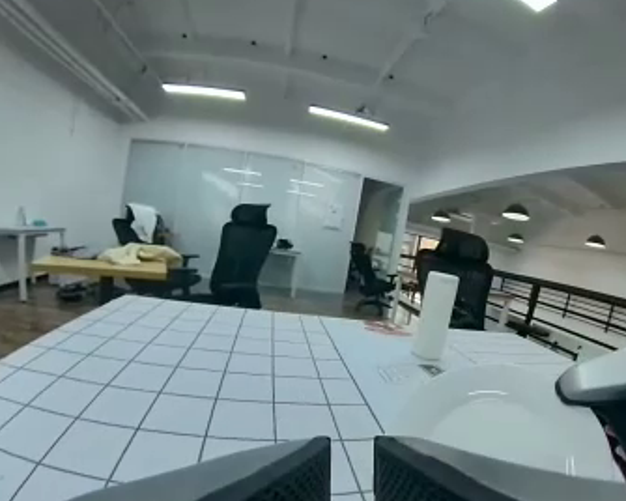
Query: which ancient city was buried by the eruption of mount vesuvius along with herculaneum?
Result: pompeii
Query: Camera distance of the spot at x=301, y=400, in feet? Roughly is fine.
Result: 1 ft.
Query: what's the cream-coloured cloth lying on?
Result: it's lying on the yellowish wooden table on the left.
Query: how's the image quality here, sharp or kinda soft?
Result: kinda soft and a bit blurry
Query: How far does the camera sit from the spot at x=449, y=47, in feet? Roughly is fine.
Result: 10 ft.
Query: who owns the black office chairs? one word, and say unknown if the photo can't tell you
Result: unknown
